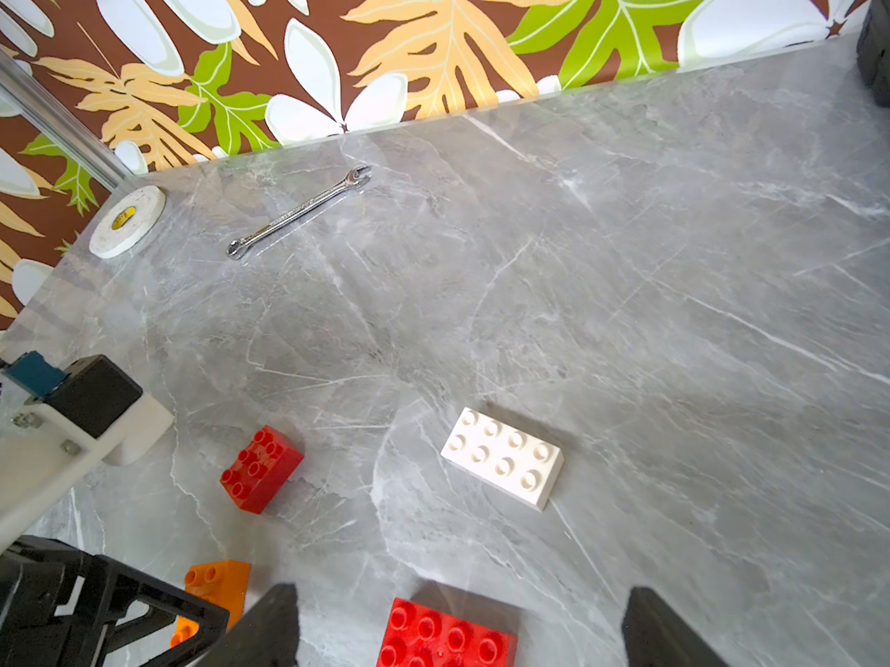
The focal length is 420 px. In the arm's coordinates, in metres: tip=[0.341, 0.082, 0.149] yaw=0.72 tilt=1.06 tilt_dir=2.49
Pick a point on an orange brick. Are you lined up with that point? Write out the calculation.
Orange brick: at (217, 582)
Going straight down, the gripper lands at: (557, 635)
Error right in the picture ≈ -0.204 m
Error up in the picture ≈ 0.026 m
Picture right, in the arm's axes = (cos(yaw), sin(yaw)) = (cos(0.72), sin(0.72)) = (0.752, 0.659)
Picture up, in the arm's axes = (-sin(yaw), cos(yaw)) = (-0.659, 0.752)
Move = error right × picture right + error up × picture up = -0.204 × (0.752, 0.659) + 0.026 × (-0.659, 0.752) = (-0.171, -0.115) m
Goal = tip + move = (0.341, 0.082) + (-0.171, -0.115) = (0.170, -0.033) m
Distance to move = √((-0.171)² + (-0.115)²) = 0.206 m
Lined up (within 0.02 m)? 0.206 ≥ 0.02, so no
